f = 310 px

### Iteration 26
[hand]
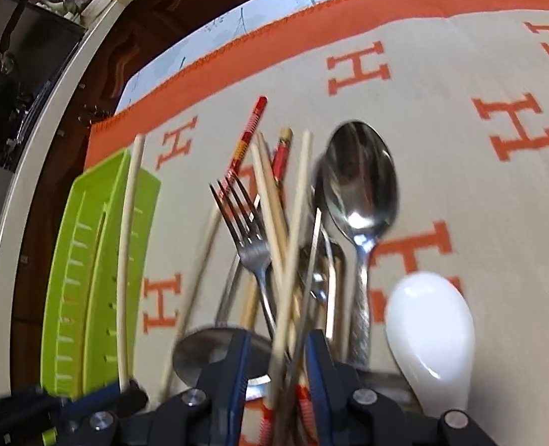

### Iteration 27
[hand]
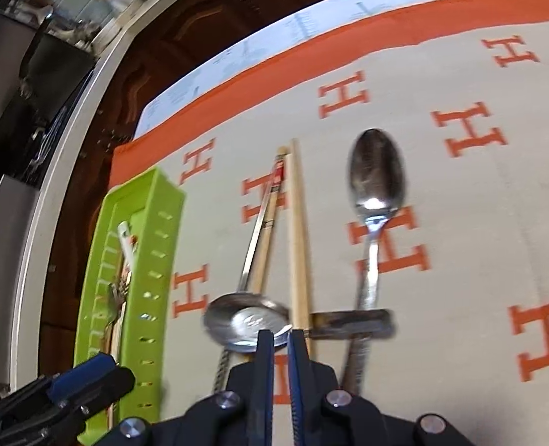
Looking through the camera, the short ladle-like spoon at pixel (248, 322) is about 7.7 inches away.
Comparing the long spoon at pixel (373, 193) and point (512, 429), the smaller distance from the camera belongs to point (512, 429).
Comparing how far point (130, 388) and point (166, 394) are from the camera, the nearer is point (130, 388).
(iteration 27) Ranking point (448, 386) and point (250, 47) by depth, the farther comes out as point (250, 47).
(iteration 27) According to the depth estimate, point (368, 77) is 9.9 inches from the camera.
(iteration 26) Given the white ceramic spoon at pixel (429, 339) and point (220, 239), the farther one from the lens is point (220, 239).
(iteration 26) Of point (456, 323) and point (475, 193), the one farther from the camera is point (475, 193).
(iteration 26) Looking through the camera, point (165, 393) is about 7.3 inches away.
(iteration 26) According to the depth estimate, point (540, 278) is 4.0 inches from the camera.
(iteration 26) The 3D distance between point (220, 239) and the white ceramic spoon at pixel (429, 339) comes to 5.7 inches.
